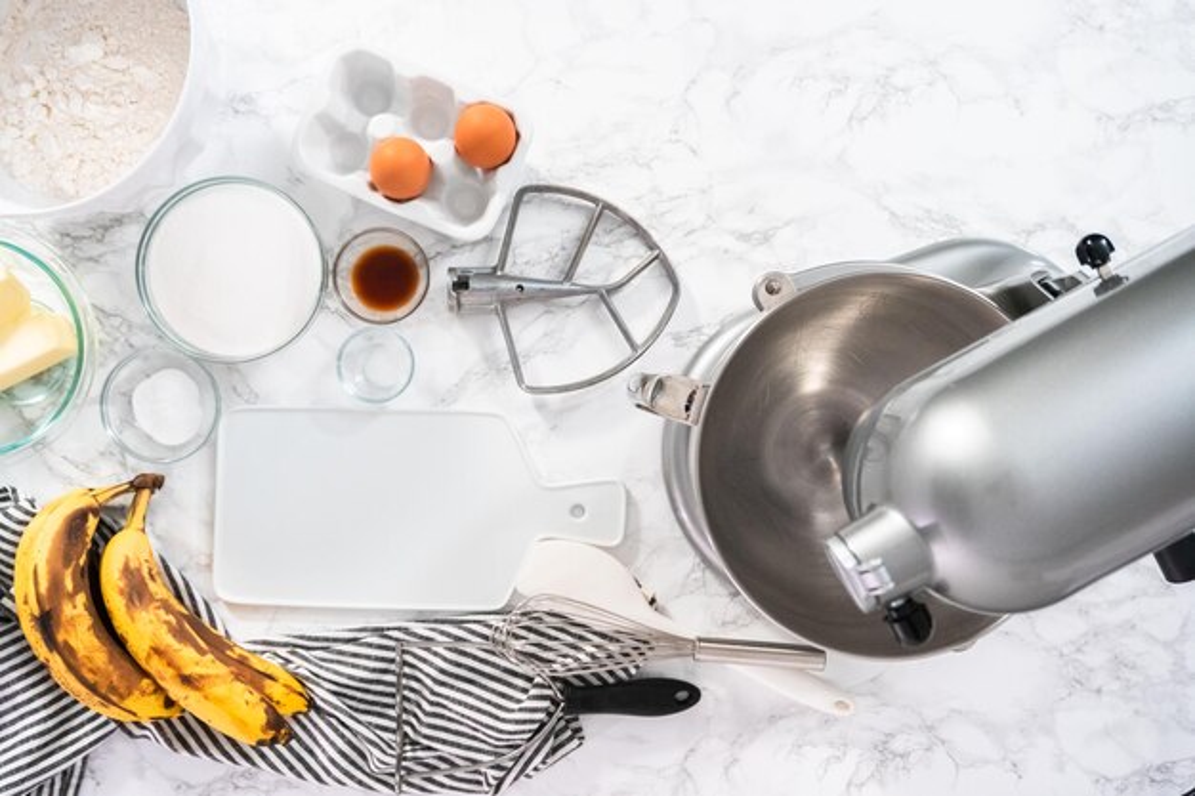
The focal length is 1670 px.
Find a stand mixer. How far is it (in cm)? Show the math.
Position in the image: (936, 439)
Edges: (669, 493), (1192, 382)
Apparent size = sqrt((1192 - 669)^2 + (493 - 382)^2) = 535 px
Real size ≈ 29.2 cm
Depth = focal length * real size / apparent size = 1670 * 29.2 / 535 = 91.1 cm
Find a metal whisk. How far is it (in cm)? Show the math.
Position in the image: (619, 640)
Edges: (497, 632), (825, 659)
Apparent size = sqrt((825 - 497)^2 + (659 - 632)^2) = 329 px
Real size ≈ 22.9 cm
Depth = focal length * real size / apparent size = 1670 * 22.9 / 329 = 116.2 cm
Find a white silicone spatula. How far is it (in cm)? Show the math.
Position in the image: (634, 606)
Edges: (531, 552), (852, 712)
Apparent size = sqrt((852 - 531)^2 + (712 - 552)^2) = 359 px
Real size ≈ 24.9 cm
Depth = focal length * real size / apparent size = 1670 * 24.9 / 359 = 115.8 cm
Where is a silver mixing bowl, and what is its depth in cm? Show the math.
Position in the image: (806, 439)
Edges: (768, 615), (856, 268)
Apparent size = sqrt((856 - 768)^2 + (615 - 268)^2) = 358 px
Real size ≈ 23.7 cm
Depth = focal length * real size / apparent size = 1670 * 23.7 / 358 = 110.6 cm
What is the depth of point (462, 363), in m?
1.20
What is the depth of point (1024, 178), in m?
1.22
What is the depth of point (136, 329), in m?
1.19
